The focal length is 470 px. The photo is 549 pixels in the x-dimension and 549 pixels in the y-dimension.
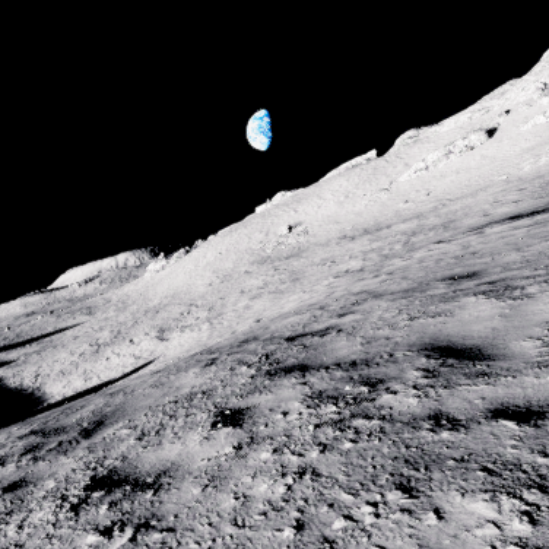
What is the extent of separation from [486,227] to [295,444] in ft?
63.1

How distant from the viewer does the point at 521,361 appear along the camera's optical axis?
10.7 feet

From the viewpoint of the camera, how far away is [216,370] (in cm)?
661

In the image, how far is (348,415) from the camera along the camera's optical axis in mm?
3235

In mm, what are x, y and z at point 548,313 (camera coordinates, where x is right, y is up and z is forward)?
(2363, -324, 4109)

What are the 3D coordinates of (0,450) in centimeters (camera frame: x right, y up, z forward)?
(-355, -226, 612)

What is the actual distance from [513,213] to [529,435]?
73.9 feet

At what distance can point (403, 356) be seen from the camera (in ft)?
13.8

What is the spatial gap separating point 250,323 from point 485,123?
5298 cm

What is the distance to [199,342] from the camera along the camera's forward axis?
3145cm

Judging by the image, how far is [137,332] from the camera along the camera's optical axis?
158 feet

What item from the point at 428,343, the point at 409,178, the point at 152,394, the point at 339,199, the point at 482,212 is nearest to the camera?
the point at 428,343

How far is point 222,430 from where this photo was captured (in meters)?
3.75

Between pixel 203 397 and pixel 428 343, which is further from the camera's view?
pixel 203 397

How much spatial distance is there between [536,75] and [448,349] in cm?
7412

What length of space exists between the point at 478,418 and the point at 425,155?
6977 centimetres

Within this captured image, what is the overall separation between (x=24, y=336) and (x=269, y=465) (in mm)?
87257

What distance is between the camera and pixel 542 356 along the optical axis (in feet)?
10.6

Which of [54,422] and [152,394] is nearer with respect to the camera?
[152,394]

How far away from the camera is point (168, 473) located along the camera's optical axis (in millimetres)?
3200

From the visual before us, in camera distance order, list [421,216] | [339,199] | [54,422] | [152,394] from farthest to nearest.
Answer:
[339,199]
[421,216]
[54,422]
[152,394]

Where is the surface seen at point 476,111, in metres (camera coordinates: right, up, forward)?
(30.57, 24.80, 70.01)
